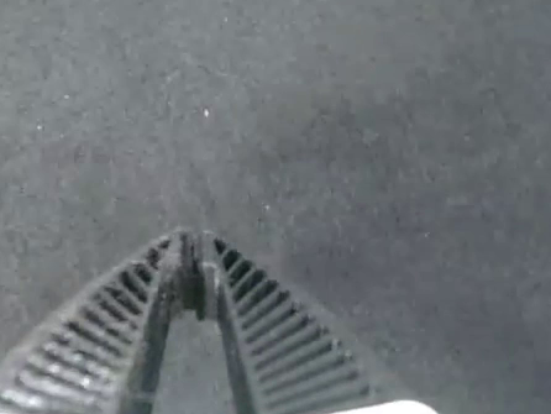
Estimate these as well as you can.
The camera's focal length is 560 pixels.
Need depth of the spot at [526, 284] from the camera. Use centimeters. 15.1 centimeters
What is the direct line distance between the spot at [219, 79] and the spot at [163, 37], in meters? 0.020 meters
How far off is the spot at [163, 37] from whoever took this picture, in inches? 6.1 inches
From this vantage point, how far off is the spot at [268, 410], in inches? 3.3 inches
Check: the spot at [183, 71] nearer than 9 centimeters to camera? no
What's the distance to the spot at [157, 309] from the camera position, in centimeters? 10.7 centimeters
